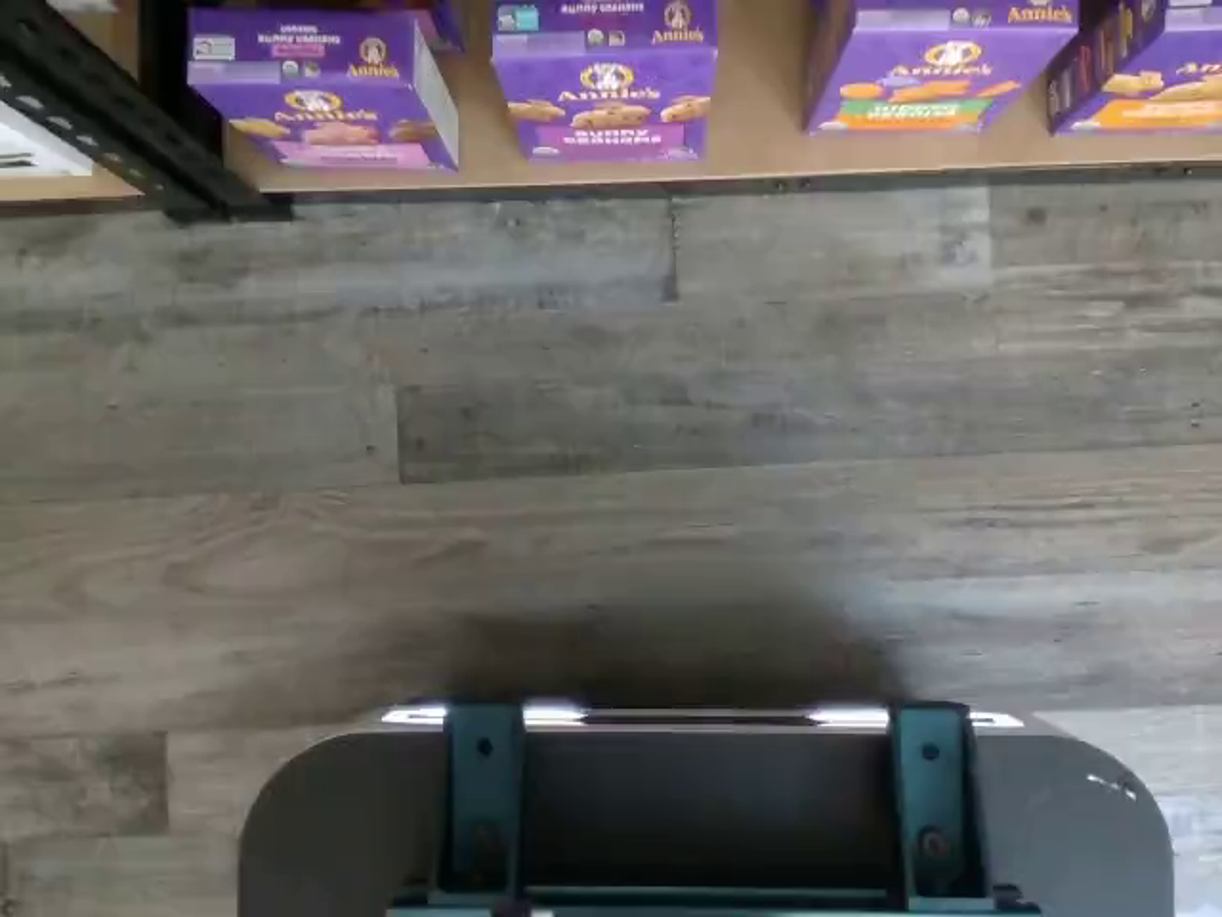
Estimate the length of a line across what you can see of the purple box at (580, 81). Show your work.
Actual size ≈ 13.6 cm
Endpoints: (501, 81), (713, 81)
Size in pixels = 713 - 501 = 212 px
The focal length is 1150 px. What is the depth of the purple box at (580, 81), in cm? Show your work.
Depth = focal length × actual size / size in pixels = 1150 × 13.6 / 212 = 73.8 cm
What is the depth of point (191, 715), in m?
0.957
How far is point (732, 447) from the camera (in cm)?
95.7
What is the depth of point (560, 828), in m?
0.619
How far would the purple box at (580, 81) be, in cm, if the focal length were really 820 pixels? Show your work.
Depth = focal length × actual size / size in pixels = 820 × 13.6 / 212 = 52.6 cm
